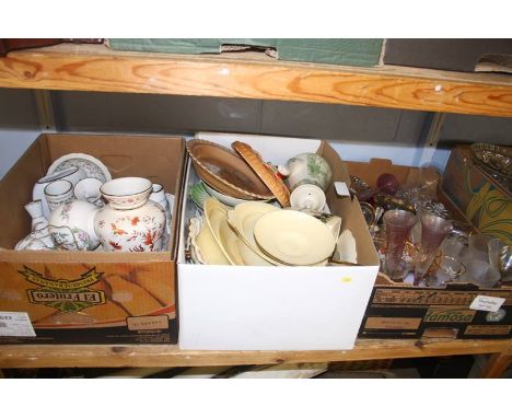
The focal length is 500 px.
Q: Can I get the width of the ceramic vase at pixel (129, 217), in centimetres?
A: 14.8 cm
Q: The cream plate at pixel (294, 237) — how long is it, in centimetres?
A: 17.4 cm
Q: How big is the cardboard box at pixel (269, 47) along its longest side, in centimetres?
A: 46.6 cm
